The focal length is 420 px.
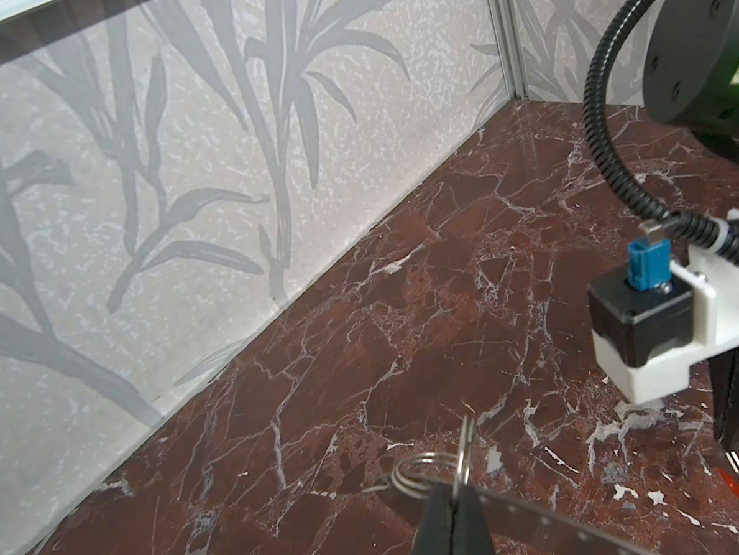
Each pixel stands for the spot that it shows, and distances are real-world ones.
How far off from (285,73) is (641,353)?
1.836ft

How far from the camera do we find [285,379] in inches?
20.61

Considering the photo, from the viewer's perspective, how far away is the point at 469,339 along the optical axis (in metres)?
0.44

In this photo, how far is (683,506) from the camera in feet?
0.83

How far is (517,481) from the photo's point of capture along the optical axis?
321 millimetres

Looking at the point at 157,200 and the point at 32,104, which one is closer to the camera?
the point at 32,104

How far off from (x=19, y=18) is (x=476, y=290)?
49.0cm

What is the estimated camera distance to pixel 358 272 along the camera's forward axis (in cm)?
60.9

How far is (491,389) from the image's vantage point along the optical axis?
0.39 m

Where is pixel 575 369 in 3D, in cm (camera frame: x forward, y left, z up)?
(35.8, -19.1, -8.0)

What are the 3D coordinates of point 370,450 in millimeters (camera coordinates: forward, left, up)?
(407, -5, -153)

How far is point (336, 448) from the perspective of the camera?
1.394 ft

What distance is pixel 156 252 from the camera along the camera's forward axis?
556 millimetres

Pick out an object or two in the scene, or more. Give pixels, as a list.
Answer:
- keyring (424, 472)

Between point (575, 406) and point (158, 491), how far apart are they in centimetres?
43.5

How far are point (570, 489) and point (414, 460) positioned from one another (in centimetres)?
13.3

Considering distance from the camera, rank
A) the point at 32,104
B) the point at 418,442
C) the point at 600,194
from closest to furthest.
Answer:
the point at 418,442
the point at 32,104
the point at 600,194
